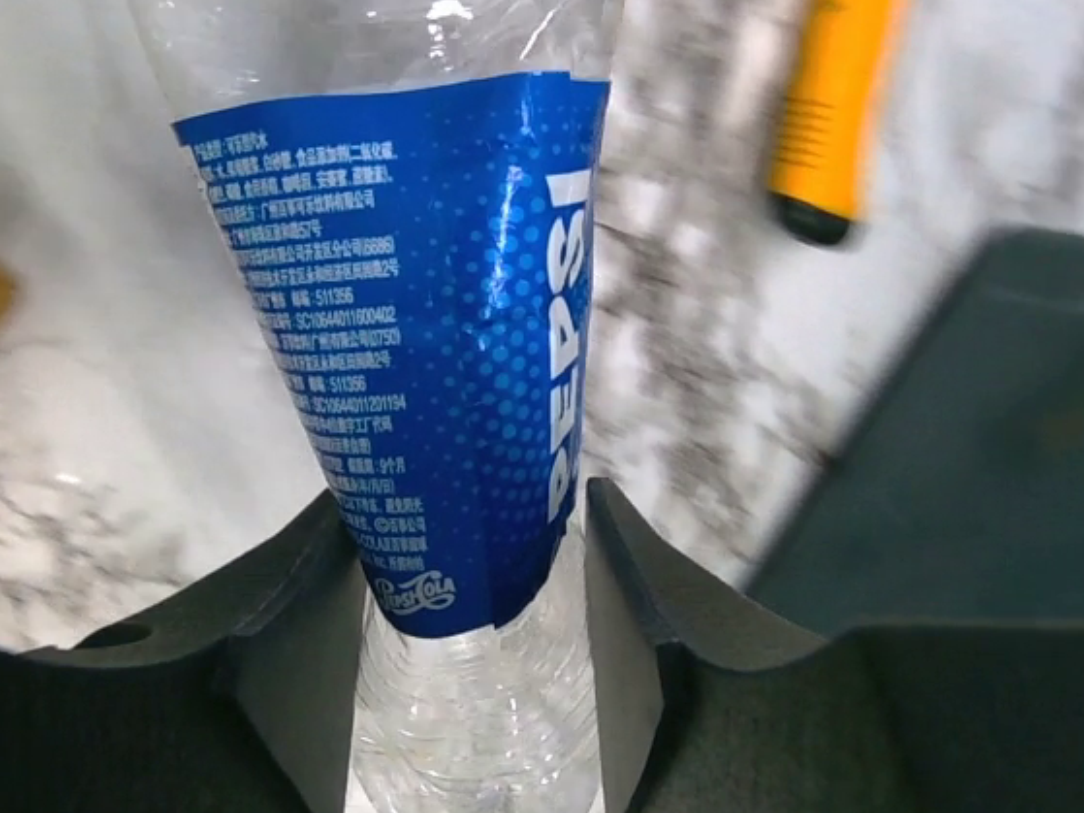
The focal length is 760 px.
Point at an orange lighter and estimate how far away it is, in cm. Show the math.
Position in the image: (840, 78)
Opposite edges: (791, 68), (882, 87)
Span in the image = √((882 - 791)² + (87 - 68)²) = 93 px
Actual span ≈ 2.8 cm
Depth = focal length × actual span / span in the image = 760 × 2.8 / 93 = 22.9 cm
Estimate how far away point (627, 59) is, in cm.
20.7
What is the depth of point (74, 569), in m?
0.188
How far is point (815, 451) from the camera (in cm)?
33.6
